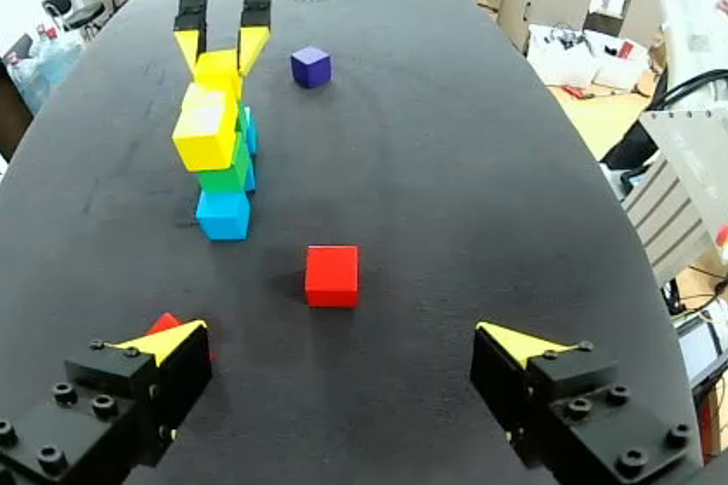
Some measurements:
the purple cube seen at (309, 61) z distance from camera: 14 inches
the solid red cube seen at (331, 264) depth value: 9 inches
